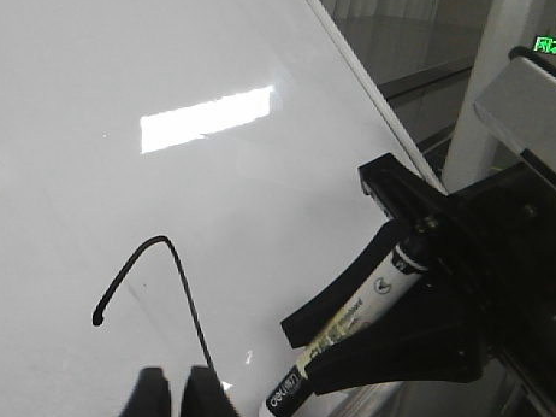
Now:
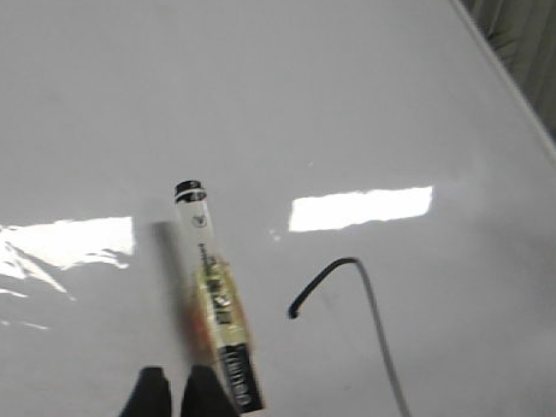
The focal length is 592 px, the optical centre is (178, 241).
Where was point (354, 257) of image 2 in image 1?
[162, 234]
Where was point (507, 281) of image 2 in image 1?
[319, 222]
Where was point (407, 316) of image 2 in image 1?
[223, 286]
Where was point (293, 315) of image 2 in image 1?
[98, 321]
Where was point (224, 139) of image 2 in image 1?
out of view
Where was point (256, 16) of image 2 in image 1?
out of view
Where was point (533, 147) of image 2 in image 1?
[336, 74]
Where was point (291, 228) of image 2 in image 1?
[87, 219]
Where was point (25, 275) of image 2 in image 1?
out of view
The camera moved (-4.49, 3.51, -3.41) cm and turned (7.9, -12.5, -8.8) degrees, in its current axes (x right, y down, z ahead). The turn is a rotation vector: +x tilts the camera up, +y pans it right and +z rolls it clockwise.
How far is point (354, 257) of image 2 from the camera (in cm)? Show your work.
Match in image 1: (162, 234)
Lens distortion: small
Without the rotation = (162, 234) rotated by (-7.9, 12.5, 8.8) degrees = (288, 324)
Parallax in y = 324 − 257 = 67 px
Pixels from centre = 324 − 241 = 83 px
Depth = (focal length × move down − pixels from centre × move ahead) / parallax = (592 × 3.51 − 83 × (-3.41)) / 67 = (2077.92 − (-283.03)) / 67 = 2360.95 / 67 = 35.2 cm
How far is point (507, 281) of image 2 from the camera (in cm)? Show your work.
Match in image 1: (319, 222)
Lens distortion: small
Without the rotation = (319, 222) rotated by (-7.9, 12.5, 8.8) degrees = (462, 340)
Parallax in y = 340 − 281 = 59 px
Pixels from centre = 340 − 241 = 99 px
Depth = (focal length × move down − pixels from centre × move ahead) / parallax = (592 × 3.51 − 99 × (-3.41)) / 59 = (2077.92 − (-337.59)) / 59 = 2415.51 / 59 = 40.9 cm
